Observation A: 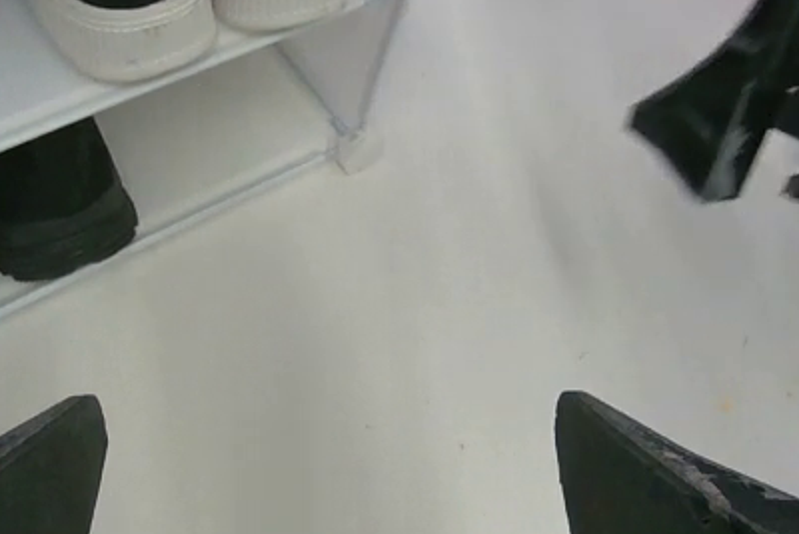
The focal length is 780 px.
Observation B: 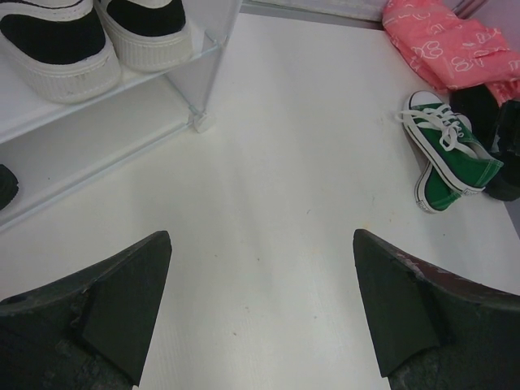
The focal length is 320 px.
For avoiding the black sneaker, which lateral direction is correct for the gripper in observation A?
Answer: right
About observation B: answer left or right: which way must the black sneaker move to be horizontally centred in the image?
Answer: right
